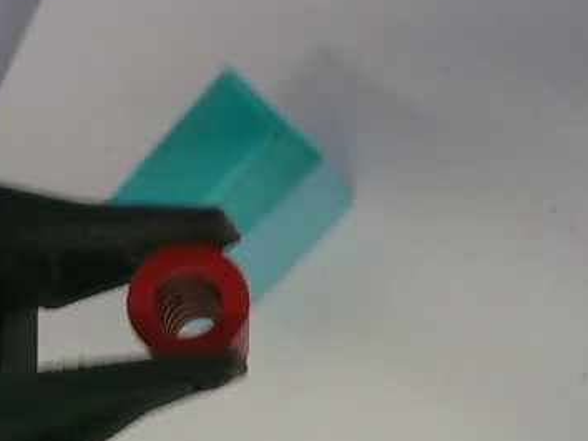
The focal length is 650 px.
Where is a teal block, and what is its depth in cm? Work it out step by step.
Location: (233, 157)
Edge pixels: (170, 132), (304, 251)
Span in the image = sqrt((304 - 170)^2 + (251 - 132)^2) = 179 px
Real span: about 11.9 cm
Depth = focal length * real span / span in the image = 650 * 11.9 / 179 = 43.2 cm
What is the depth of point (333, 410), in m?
0.39
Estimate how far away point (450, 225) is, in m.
0.38
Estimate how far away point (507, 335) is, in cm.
35.2
